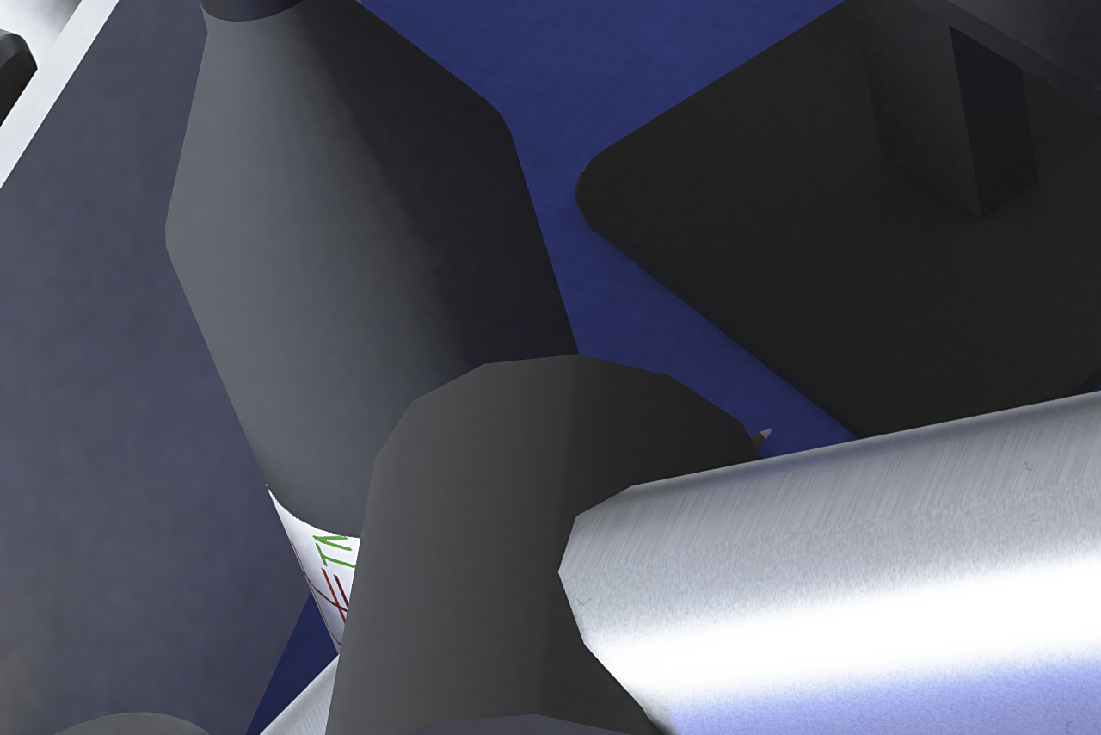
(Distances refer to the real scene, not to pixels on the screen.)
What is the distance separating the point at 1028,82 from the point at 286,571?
12.64 inches

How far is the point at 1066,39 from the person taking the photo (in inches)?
33.16

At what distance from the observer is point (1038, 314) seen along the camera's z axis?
0.935 m

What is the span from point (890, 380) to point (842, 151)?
12.1cm

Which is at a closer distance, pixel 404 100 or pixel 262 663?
pixel 404 100

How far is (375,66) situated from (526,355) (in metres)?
0.085

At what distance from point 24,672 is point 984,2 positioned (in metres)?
0.348

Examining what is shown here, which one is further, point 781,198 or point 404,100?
point 781,198

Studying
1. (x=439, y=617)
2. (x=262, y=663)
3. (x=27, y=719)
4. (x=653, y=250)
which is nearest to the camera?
(x=439, y=617)

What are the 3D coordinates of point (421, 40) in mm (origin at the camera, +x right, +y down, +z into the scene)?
(-52, -130, 1145)

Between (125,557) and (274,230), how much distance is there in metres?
0.189

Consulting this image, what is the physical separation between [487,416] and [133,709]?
0.287 meters

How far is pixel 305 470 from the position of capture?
71.0cm

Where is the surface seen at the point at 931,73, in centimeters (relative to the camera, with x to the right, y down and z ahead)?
(12.5, -9.7, 94.9)

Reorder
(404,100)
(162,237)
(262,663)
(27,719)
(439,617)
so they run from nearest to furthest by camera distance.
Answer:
(439,617), (404,100), (27,719), (162,237), (262,663)

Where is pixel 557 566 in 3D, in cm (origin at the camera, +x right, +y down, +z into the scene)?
(0.1, 3.8, 54.4)

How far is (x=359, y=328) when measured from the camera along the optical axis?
67.0 centimetres

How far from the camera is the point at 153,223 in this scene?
829 millimetres

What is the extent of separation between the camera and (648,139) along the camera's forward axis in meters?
1.049

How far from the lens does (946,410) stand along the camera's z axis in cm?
91.2

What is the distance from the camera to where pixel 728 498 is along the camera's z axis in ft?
1.725

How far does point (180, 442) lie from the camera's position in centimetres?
84.9

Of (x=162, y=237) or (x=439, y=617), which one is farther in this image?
(x=162, y=237)
